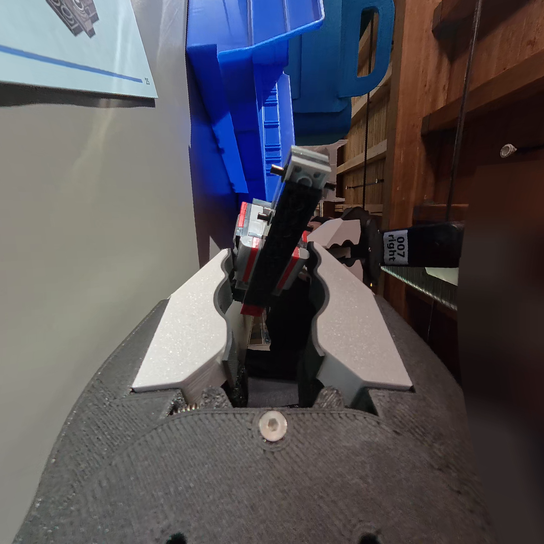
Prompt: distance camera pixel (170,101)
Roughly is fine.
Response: 14cm

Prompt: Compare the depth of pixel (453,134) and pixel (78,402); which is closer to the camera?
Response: pixel (78,402)

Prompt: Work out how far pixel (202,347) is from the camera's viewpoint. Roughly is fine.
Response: 7cm

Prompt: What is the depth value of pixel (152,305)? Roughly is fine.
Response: 11cm

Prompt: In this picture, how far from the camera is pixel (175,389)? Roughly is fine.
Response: 6cm

